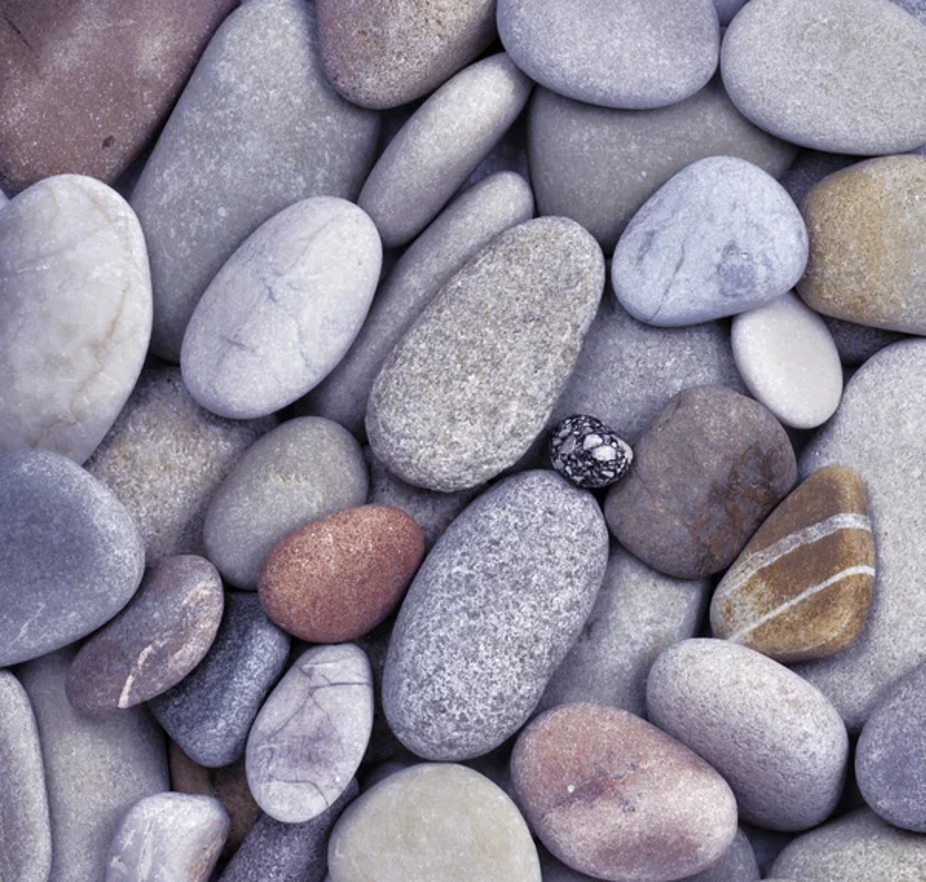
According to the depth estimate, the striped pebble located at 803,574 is 371 millimeters from the camera.
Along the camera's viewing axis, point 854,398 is 388 millimeters out.
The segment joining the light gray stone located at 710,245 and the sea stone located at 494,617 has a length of 100 millimeters.
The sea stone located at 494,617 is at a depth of 367 millimeters.
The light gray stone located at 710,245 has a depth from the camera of 377 millimeters.
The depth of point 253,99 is 391 millimeters.
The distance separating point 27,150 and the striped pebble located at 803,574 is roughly 210 millimeters.
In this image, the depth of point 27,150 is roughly 391 millimeters.
